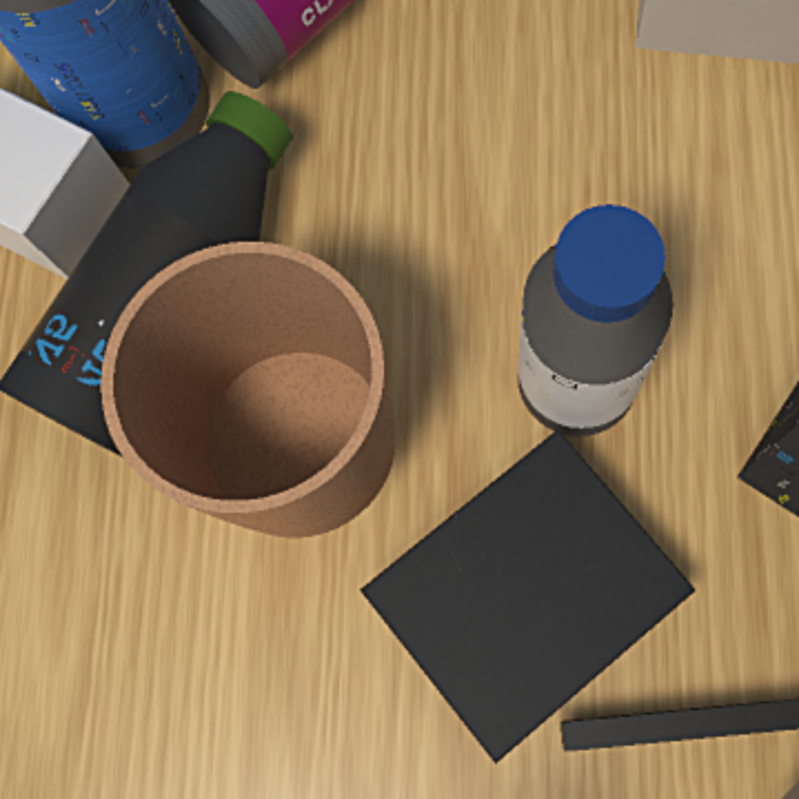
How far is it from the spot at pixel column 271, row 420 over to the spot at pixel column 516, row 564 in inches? 4 inches
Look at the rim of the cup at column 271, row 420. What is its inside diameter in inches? 3 inches
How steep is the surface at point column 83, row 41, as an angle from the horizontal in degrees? 90 degrees
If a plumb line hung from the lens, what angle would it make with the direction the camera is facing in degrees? 15 degrees
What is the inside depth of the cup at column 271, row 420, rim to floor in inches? 3 inches
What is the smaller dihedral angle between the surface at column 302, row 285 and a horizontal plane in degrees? 88 degrees
